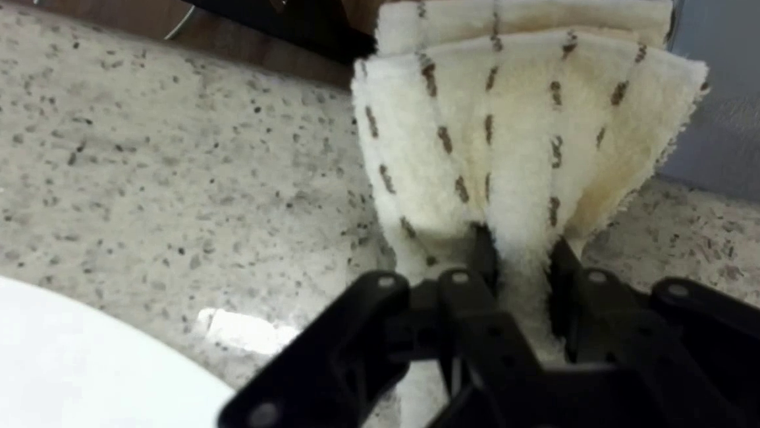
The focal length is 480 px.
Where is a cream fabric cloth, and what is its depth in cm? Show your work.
Position in the image: (521, 135)
Edges: (371, 55), (632, 194)
Apparent size = sqrt((632 - 371)**2 + (194 - 55)**2) = 296 px
True size ~ 9.1 cm
Depth = focal length * true size / apparent size = 480 * 9.1 / 296 = 14.8 cm
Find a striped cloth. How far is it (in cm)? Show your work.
Position in the image: (525, 110)
Edges: (371, 55), (633, 194)
Apparent size = sqrt((633 - 371)**2 + (194 - 55)**2) = 297 px
True size ~ 9.1 cm
Depth = focal length * true size / apparent size = 480 * 9.1 / 297 = 14.7 cm
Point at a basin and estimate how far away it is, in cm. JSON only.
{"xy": [78, 373], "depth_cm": 17.7}
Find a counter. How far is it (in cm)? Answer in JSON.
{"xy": [164, 182], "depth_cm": 17.6}
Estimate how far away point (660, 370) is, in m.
0.084
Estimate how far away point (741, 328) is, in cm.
10.5
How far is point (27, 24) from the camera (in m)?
0.173
